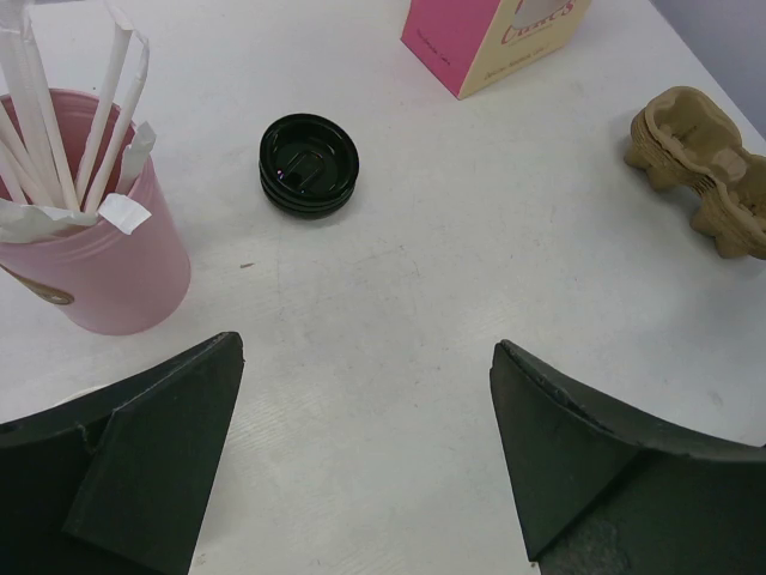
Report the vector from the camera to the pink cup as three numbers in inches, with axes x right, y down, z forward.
(-6.4, -0.5, 11.2)
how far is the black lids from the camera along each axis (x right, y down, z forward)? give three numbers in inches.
(-2.6, -4.7, 17.3)
